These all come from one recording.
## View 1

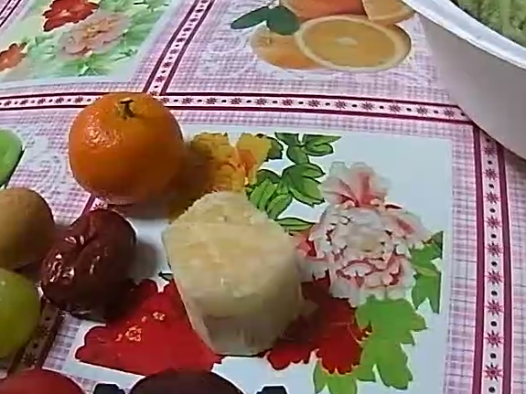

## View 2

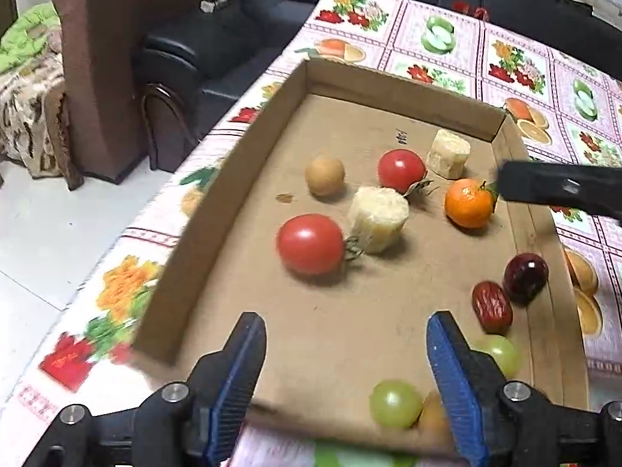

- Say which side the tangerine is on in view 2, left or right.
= right
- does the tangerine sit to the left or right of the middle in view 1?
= left
